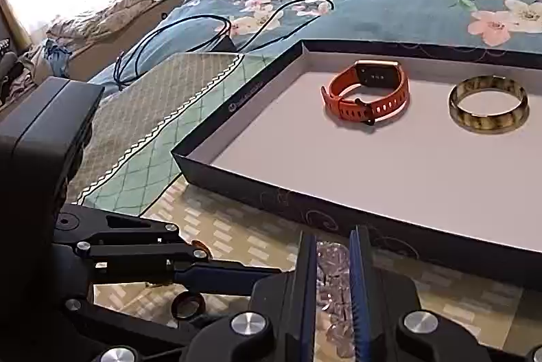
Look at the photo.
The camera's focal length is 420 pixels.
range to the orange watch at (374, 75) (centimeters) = 35.8
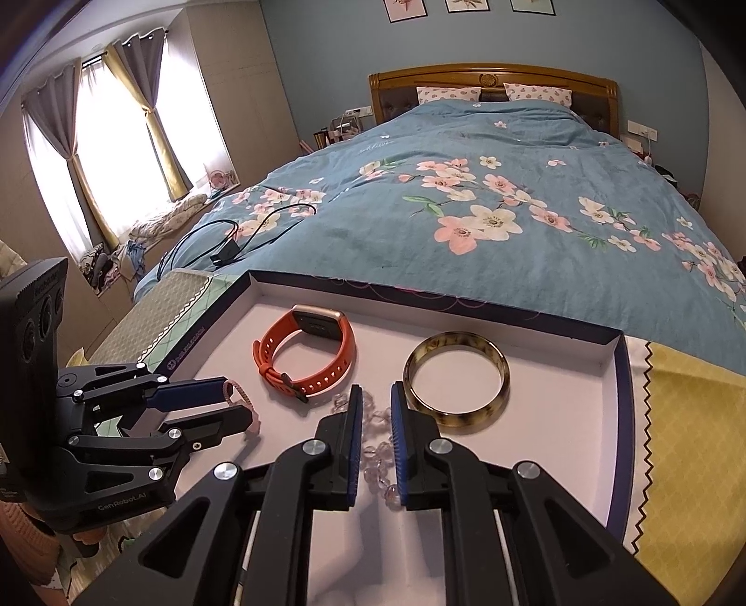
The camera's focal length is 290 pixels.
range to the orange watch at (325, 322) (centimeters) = 18.7
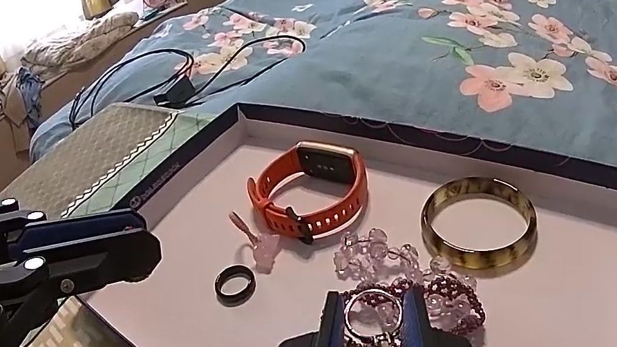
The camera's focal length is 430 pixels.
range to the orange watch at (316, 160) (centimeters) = 25.9
